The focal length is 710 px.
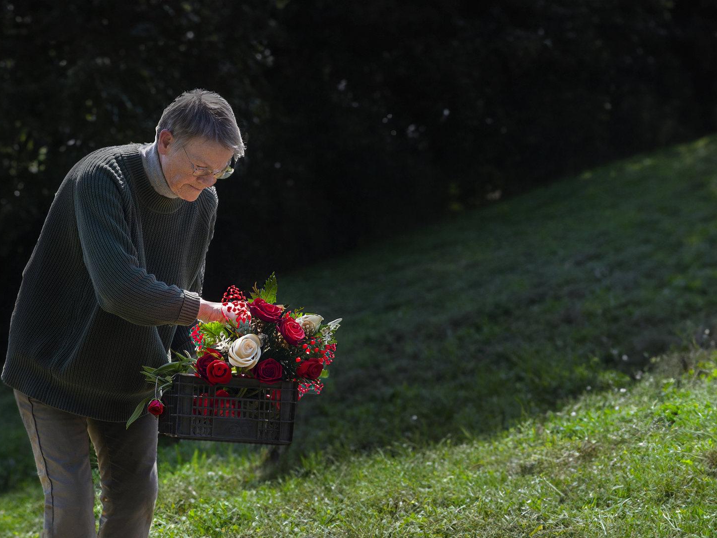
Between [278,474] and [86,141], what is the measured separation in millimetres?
3920

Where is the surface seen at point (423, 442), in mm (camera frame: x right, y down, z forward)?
(406, 1080, 4445)

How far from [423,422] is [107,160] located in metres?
3.19

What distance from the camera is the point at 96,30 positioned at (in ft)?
24.2

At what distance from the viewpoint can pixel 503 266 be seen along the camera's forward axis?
9.17m

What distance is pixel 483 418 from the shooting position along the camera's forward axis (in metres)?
4.72

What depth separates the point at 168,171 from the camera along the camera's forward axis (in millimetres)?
2200

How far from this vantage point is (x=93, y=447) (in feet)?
9.13

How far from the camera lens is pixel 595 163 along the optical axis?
606 inches

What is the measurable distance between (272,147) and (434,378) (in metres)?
5.59

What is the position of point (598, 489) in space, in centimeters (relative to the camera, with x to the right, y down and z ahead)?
(107, 99, 323)

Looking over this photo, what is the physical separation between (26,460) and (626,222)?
26.0 ft

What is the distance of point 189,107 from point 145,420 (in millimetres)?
1175

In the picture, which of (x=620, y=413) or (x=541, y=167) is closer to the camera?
(x=620, y=413)

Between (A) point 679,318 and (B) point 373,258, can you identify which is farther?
(B) point 373,258

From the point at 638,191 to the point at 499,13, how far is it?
494cm

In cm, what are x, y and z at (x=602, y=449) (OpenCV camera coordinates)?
(123, 91, 365)

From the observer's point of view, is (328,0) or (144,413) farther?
(328,0)

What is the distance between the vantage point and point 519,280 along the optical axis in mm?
8288

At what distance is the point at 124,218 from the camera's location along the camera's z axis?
2139 mm

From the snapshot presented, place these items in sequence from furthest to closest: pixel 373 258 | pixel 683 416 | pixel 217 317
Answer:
pixel 373 258 > pixel 683 416 > pixel 217 317

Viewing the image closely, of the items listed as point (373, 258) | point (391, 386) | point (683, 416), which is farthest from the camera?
point (373, 258)

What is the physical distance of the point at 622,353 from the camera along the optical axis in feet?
18.2
